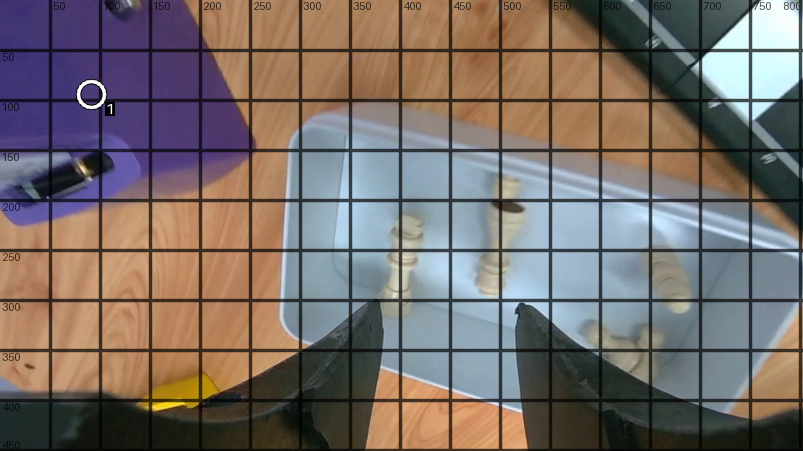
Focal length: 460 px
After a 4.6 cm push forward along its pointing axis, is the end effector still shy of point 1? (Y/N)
Y
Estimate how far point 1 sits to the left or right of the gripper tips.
12.9 cm to the left
